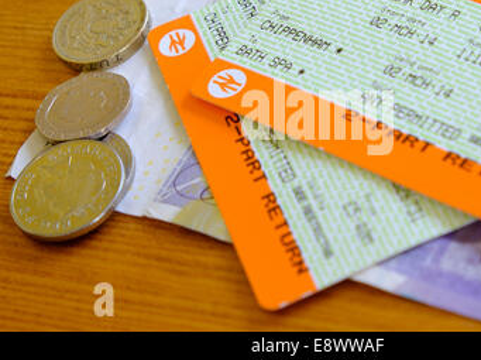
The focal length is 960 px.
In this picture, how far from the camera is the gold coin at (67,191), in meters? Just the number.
0.188
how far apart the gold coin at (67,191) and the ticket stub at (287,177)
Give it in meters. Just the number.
0.044
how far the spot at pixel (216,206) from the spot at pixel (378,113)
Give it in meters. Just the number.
0.036
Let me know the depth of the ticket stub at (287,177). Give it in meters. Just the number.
0.182
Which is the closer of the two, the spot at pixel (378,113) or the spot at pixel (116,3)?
spot at pixel (378,113)
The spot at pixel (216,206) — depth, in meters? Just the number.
0.184
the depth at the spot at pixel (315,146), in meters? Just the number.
0.181
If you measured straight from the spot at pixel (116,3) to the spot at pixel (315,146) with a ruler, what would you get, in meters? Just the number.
0.069
